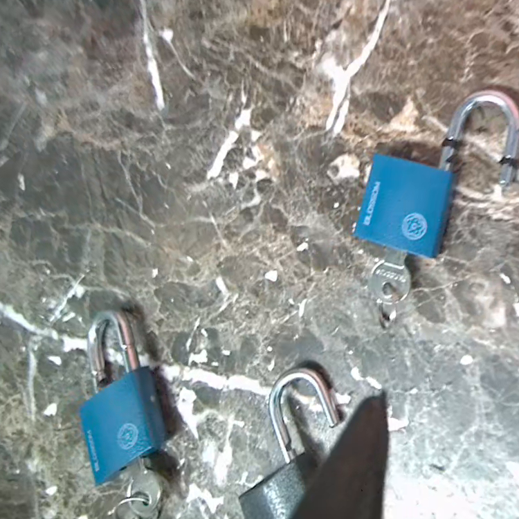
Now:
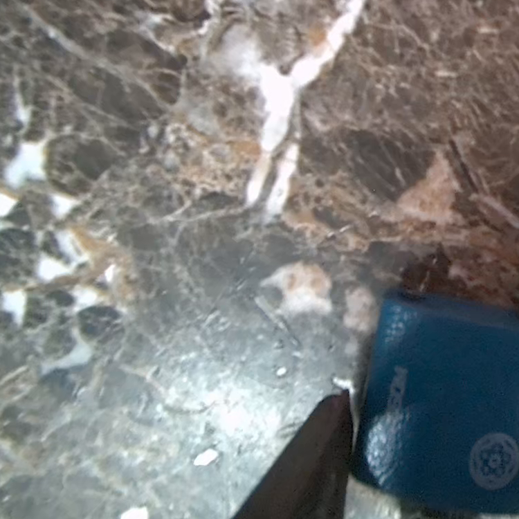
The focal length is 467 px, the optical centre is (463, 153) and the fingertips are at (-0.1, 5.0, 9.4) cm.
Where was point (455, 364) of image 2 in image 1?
[398, 181]
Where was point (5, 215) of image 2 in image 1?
[234, 141]
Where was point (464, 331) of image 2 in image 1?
[404, 166]
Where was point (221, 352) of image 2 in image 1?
[311, 197]
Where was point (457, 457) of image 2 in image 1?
[396, 223]
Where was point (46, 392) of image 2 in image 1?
[242, 218]
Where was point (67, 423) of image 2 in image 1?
[248, 231]
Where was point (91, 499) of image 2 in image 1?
[254, 267]
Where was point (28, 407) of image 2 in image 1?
[234, 224]
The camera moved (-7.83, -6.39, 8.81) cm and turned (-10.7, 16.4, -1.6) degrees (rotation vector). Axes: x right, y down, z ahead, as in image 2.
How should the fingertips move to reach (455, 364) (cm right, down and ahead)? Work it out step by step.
In image 1: (398, 181)
Lens distortion: small
Without the rotation = (398, 181) rotated by (10.7, -16.4, 1.6) degrees = (251, 87)
Parallax in y = 87 − 364 = -277 px
Pixels from centre = 87 − 153 = -66 px
Depth = (focal length × move down − pixels from centre × move ahead) / parallax = (467 × (-6.39) − (-66) × 8.81) / (-277) = (-2984.13 − (-581.46)) / (-277) = -2402.67 / (-277) = 8.7 cm
Right of the camera ≈ -0.2 cm
Down from the camera ≈ 3.7 cm
From the fingertips = (right, down, depth) − fingertips = (-0.2, 3.7, 8.7) − (-0.1, 5.0, 9.4) = (-0.1, -1.3, -0.7) cm
Is that point where the fingertips would close? maybe
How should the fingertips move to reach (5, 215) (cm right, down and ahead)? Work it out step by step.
In image 1: (234, 141)
Lens distortion: small
Without the rotation = (234, 141) rotated by (10.7, -16.4, 1.6) degrees = (26, 29)
Parallax in y = 29 − 215 = -186 px
Pixels from centre = 29 − 153 = -124 px
Depth = (focal length × move down − pixels from centre × move ahead) / parallax = (467 × (-6.39) − (-124) × 8.81) / (-186) = (-2984.13 − (-1092.44)) / (-186) = -1891.69 / (-186) = 10.2 cm
Right of the camera ≈ -10.1 cm
Down from the camera ≈ 1.2 cm
From the fingertips = (right, down, depth) − fingertips = (-10.1, 1.2, 10.2) − (-0.1, 5.0, 9.4) = (-10.0, -3.8, 0.8) cm
Is that point where the fingertips would close? no
